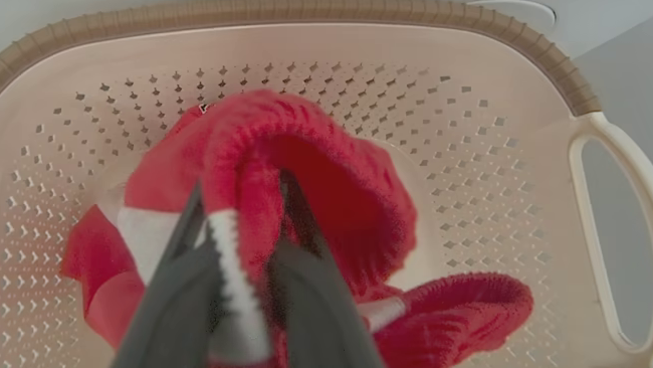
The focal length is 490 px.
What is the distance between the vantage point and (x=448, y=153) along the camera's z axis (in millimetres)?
279

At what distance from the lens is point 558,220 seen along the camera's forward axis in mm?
235

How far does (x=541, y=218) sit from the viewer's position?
0.243 m

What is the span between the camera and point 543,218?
0.242 metres
